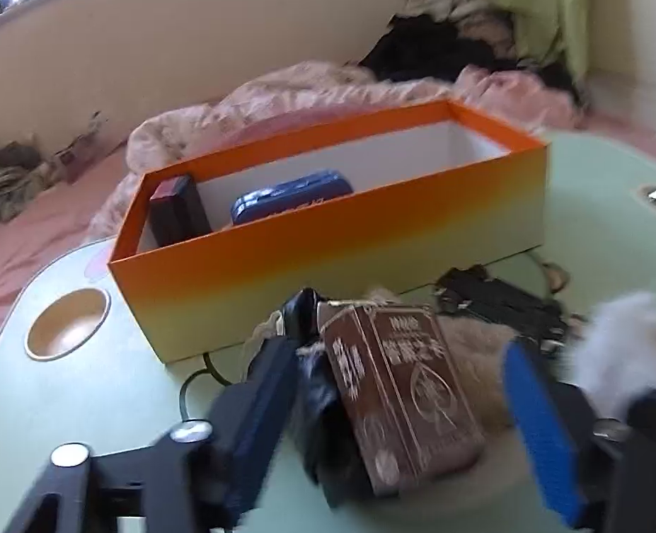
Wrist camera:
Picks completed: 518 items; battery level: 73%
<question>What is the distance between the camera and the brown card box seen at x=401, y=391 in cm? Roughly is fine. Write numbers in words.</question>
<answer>Thirteen centimetres.</answer>
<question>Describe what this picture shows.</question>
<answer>A gripper reaches toward a brown packet and other small items on a pale green table, with an open orange and yellow box behind them and a bed with rumpled bedding in the background.</answer>
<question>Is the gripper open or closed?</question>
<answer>The gripper is open, with its jaws spread apart.</answer>
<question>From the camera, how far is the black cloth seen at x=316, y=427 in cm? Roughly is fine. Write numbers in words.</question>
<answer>Thirteen centimetres.</answer>
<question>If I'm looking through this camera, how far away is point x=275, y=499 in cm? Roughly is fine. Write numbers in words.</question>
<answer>Fifteen centimetres.</answer>
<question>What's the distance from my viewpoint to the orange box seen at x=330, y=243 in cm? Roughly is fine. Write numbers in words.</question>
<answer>Twenty-one centimetres.</answer>
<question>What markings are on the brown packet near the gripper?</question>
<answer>It has pale printed characters and a light line drawing on its brown surface.</answer>
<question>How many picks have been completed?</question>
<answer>518 items</answer>
